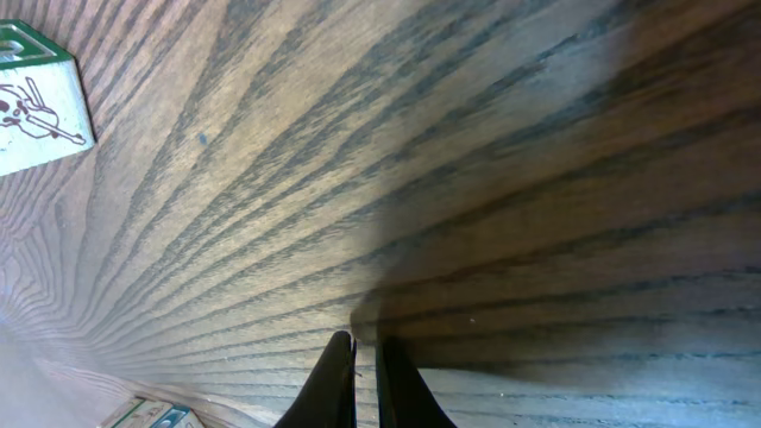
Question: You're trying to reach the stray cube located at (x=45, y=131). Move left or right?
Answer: Left

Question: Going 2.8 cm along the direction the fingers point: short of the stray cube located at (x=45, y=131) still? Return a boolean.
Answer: True

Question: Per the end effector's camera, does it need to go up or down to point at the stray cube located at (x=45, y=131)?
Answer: Up

